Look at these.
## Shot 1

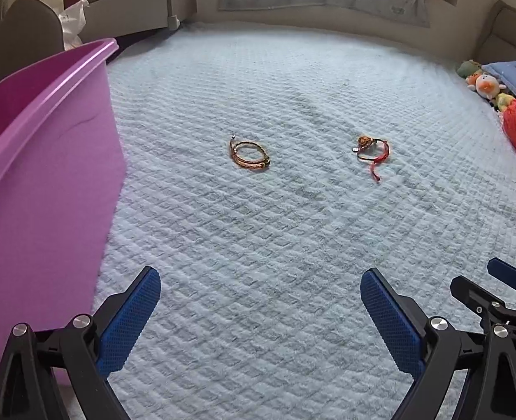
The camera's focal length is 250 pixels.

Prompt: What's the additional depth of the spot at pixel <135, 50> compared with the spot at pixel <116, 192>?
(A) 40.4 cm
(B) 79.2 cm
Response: (A)

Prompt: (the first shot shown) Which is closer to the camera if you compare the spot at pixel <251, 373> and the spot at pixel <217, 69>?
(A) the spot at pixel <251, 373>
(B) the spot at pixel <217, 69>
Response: (A)

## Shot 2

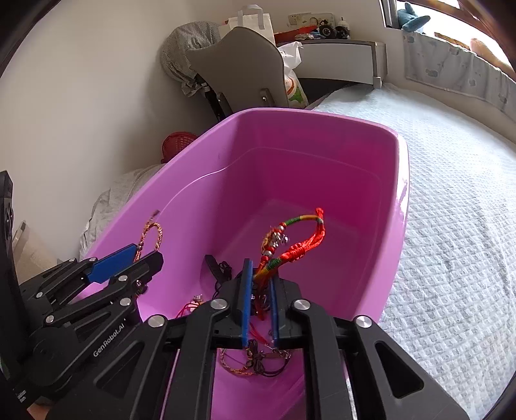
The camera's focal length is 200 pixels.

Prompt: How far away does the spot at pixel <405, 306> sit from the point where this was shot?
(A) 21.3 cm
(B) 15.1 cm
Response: (A)

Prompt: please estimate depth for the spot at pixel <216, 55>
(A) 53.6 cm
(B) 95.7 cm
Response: (A)

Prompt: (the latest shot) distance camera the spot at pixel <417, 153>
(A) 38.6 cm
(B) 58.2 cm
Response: (A)

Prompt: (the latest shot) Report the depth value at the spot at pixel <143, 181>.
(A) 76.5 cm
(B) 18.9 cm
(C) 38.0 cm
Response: (A)

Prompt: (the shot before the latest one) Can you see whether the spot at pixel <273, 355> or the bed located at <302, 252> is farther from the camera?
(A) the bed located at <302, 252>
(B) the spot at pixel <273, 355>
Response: (A)

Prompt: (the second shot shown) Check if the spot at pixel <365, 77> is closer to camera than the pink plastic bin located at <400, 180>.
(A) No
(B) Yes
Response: (A)

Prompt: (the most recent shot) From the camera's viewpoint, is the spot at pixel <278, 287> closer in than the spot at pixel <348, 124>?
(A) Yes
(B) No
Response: (A)

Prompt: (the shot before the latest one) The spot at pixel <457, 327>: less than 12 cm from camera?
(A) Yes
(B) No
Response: (B)

